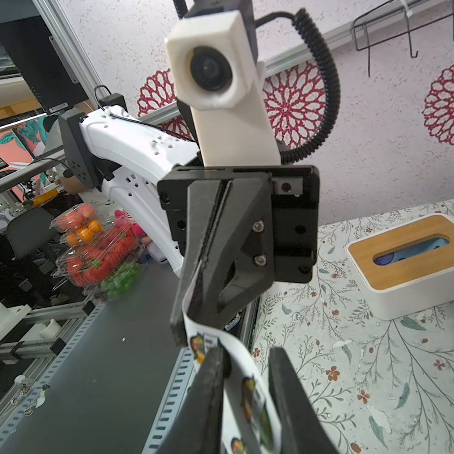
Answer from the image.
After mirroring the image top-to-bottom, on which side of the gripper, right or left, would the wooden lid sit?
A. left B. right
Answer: B
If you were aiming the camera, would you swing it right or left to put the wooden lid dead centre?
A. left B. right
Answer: B
